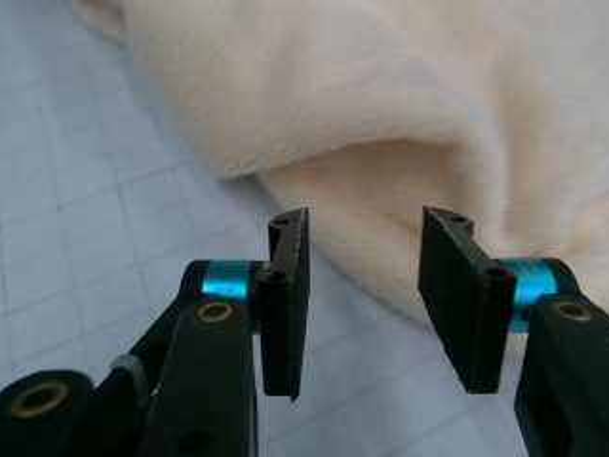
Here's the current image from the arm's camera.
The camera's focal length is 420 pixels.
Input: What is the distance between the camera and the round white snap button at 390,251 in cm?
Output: Not in frame.
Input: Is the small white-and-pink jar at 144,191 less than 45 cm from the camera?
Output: Small white-and-pink jar not visible.
Input: What distance is there between pixel 499,417 and pixel 333,107 in cm?
Output: Roughly 11.8 cm.
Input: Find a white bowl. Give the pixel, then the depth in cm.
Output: White bowl not visible.
Input: Point to the towel.
Output: 510,122
